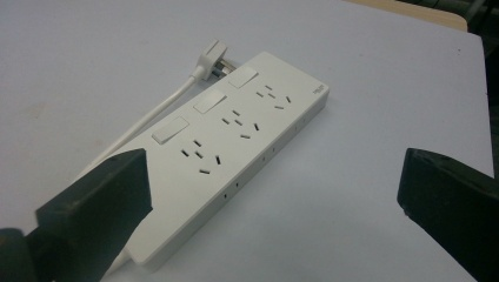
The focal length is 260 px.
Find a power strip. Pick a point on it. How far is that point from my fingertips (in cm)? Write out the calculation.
Where the fingertips would meet: at (269, 155), depth ~ 11.2 cm
Power strip: at (210, 145), depth ~ 20.4 cm
Forward = object depth - fingertip depth = 20.4 - 11.2 = 9.2 cm
Right of the fingertips ~ -4.0 cm
Down from the fingertips ~ -0.3 cm
Straight-line distance = sqrt(forward**2 + right**2 + down**2) = sqrt(9.2**2 + (-4.0)**2 + (-0.3)**2) = 10.0 cm
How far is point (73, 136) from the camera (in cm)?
23.8
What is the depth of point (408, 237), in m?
0.187
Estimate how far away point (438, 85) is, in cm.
28.3
